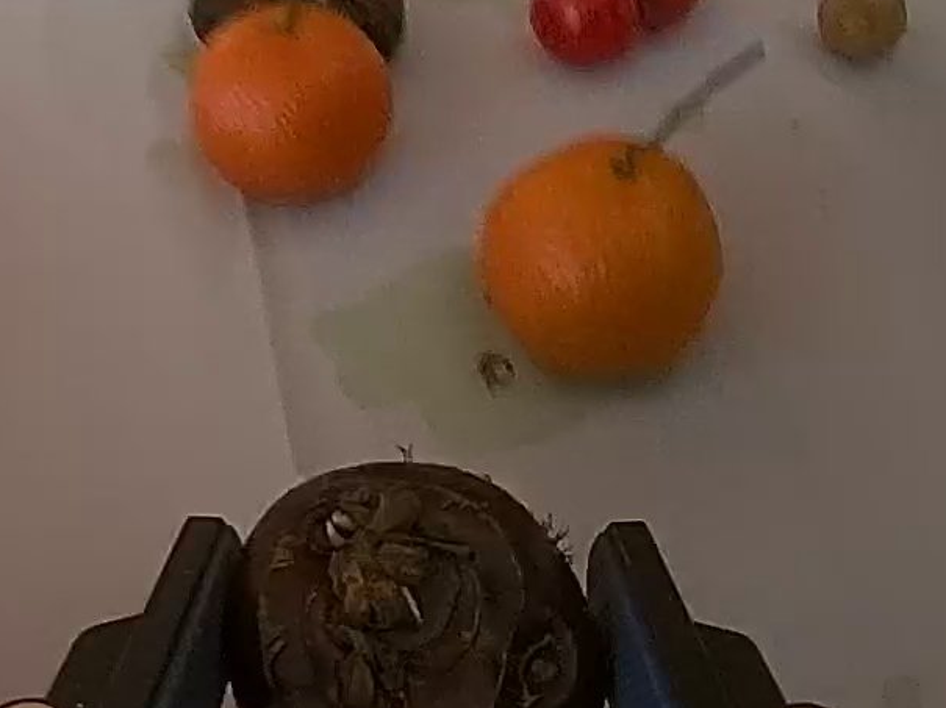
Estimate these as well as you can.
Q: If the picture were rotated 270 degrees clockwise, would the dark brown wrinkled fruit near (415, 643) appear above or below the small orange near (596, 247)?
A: below
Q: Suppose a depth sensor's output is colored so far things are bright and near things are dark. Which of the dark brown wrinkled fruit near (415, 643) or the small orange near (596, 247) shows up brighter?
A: the small orange
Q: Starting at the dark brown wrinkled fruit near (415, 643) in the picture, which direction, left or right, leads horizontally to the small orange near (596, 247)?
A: right
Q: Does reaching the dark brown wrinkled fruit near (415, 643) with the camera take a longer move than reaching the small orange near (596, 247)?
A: no
